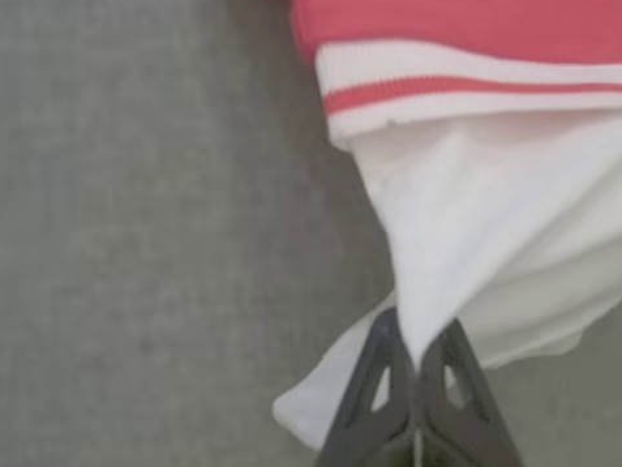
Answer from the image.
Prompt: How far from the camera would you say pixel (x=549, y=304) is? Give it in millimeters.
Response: 130mm

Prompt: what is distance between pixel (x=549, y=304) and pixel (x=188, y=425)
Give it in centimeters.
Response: 8.4cm

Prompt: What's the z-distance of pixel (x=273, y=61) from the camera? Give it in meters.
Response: 0.154m

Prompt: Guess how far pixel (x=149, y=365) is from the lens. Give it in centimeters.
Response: 14.7cm

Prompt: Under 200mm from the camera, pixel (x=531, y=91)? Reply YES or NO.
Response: YES

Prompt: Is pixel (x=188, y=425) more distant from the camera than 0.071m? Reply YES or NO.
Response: YES

